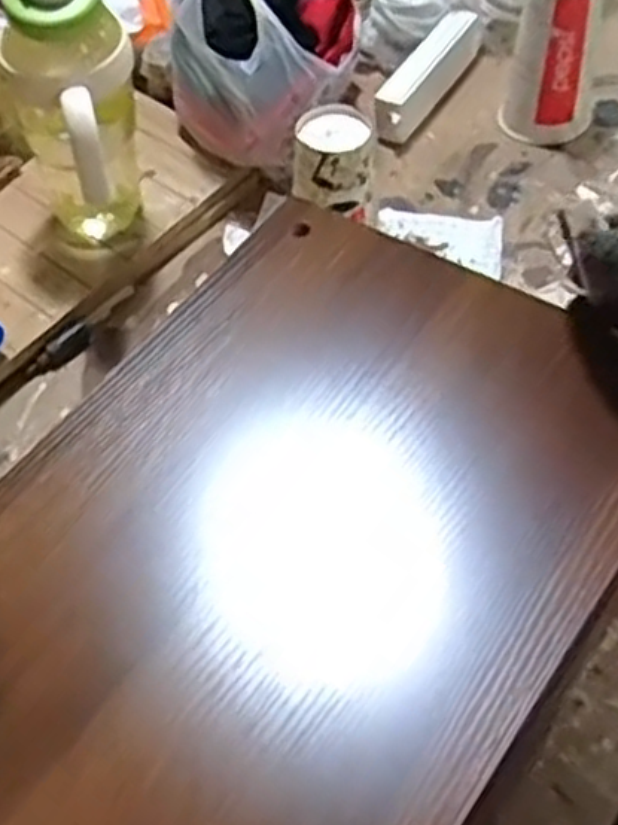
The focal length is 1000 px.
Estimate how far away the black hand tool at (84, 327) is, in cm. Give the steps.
Edge pixels: (30, 370), (136, 291)
True span across the line of sight ~ 11.7 cm
Span in the image = sqrt((136 - 30)**2 + (370 - 291)**2) = 132 px
Distance from the camera = focal length * true span / span in the image = 1000 * 11.7 / 132 = 88.6 cm
